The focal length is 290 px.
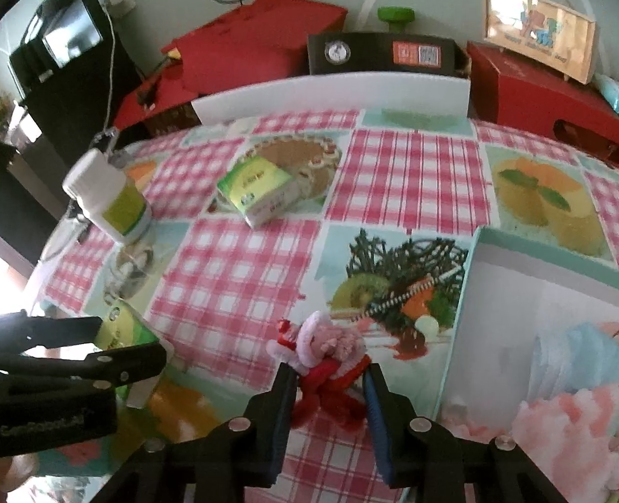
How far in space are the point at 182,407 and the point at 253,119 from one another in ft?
1.045

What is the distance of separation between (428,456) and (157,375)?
0.466 feet

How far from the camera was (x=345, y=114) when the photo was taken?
0.285m

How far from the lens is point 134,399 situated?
12.4 cm

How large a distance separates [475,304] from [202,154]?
0.317 m

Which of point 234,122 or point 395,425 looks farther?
point 234,122

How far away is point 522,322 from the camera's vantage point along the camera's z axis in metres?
0.124

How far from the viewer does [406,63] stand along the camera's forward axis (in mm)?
273

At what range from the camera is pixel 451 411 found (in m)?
0.102

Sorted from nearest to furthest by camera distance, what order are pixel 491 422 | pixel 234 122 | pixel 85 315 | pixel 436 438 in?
pixel 436 438 → pixel 491 422 → pixel 85 315 → pixel 234 122

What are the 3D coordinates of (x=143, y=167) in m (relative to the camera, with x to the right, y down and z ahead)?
(-0.238, -0.129, 0.350)

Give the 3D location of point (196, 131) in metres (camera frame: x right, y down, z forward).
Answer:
(-0.159, -0.174, 0.357)

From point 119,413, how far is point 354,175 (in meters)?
0.262

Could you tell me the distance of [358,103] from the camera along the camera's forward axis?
320 millimetres

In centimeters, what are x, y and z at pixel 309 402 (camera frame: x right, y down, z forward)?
(-0.1, 5.7, 9.8)

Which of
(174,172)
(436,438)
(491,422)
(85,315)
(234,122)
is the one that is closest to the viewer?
(436,438)

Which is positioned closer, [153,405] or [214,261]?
[153,405]

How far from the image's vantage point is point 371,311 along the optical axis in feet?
0.506

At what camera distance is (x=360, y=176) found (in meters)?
0.223

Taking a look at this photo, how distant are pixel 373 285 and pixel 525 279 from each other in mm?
98

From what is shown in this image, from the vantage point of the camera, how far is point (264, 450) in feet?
0.201

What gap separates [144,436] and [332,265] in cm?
17.5
